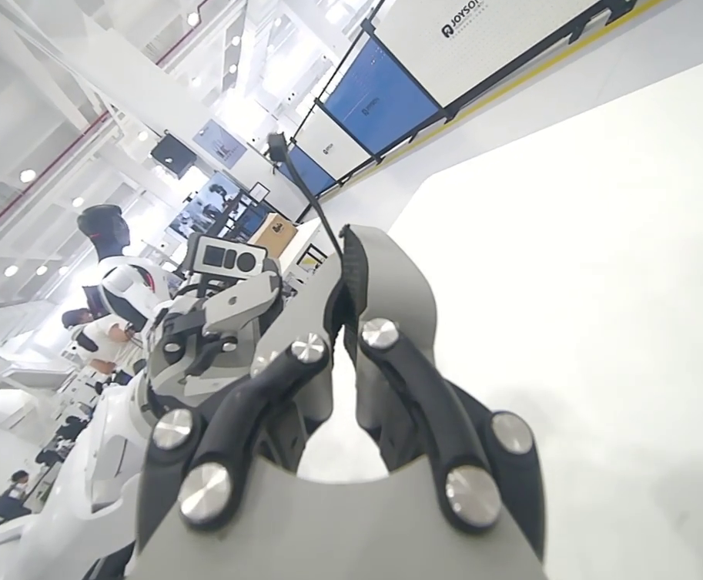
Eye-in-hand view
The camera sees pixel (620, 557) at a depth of 19 cm.
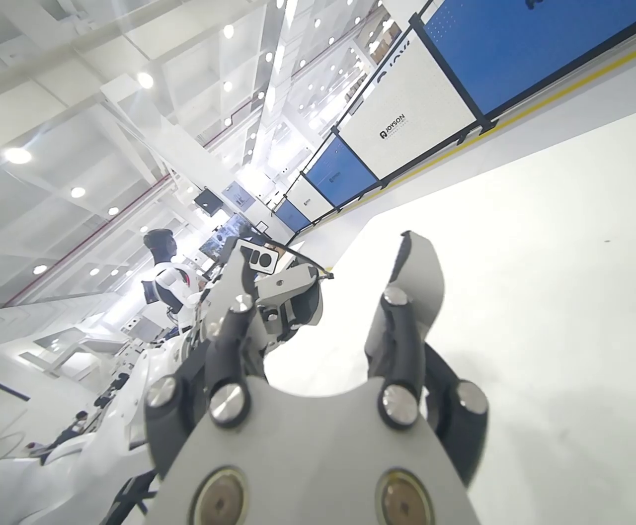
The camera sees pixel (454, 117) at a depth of 226 cm.
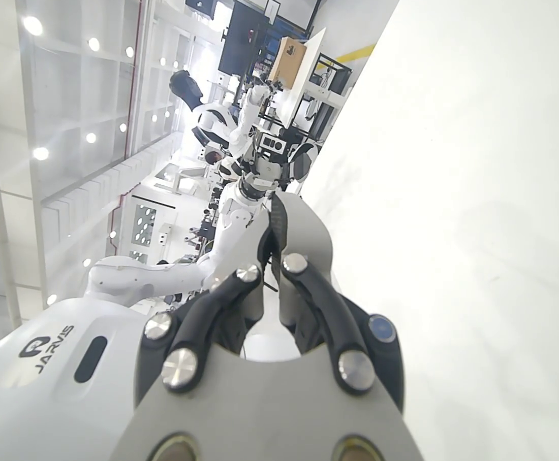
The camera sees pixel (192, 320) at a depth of 7 cm.
